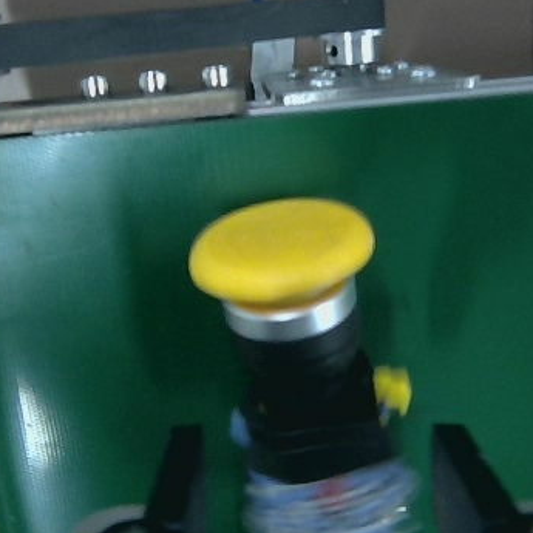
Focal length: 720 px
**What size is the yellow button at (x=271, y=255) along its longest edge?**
42 mm

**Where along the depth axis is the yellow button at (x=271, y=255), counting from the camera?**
158 mm

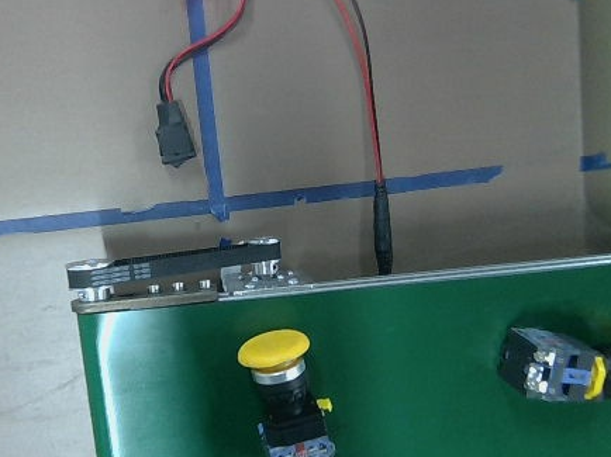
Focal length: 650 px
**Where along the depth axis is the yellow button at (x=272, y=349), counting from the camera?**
354 mm

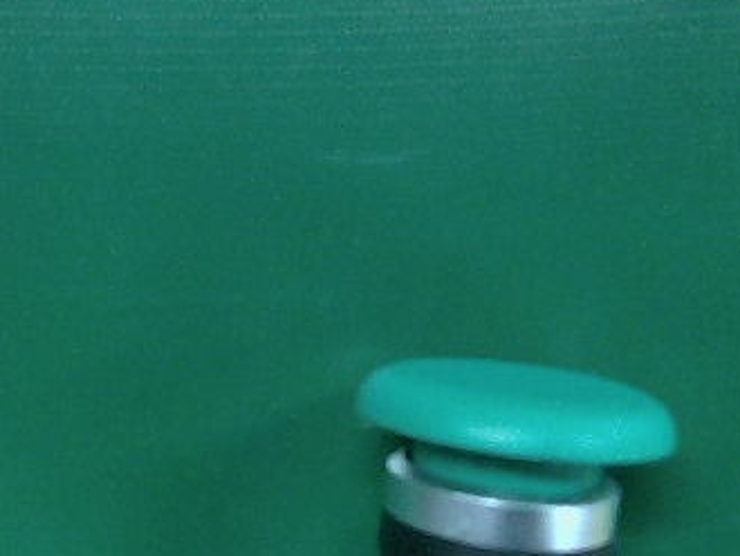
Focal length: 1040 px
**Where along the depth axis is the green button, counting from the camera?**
124 mm

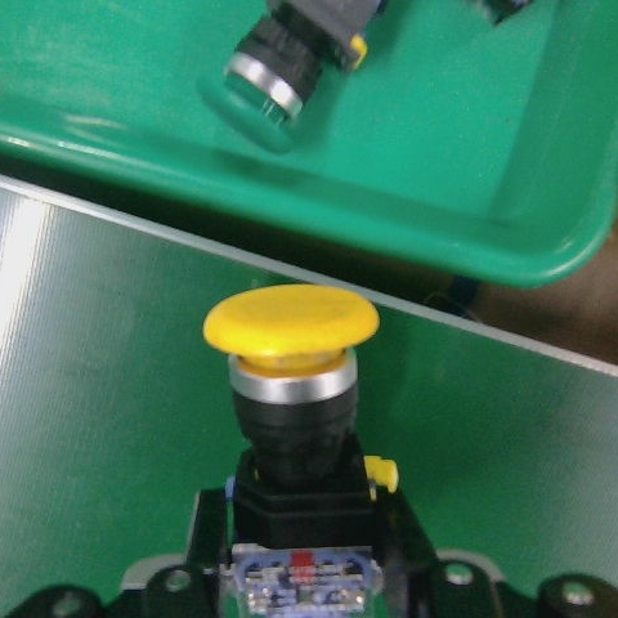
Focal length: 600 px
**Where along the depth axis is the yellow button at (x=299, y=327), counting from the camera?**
132 mm

